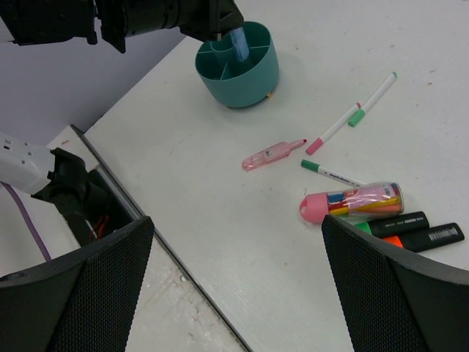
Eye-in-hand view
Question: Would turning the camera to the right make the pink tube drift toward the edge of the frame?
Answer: no

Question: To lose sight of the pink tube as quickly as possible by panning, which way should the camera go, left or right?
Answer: left

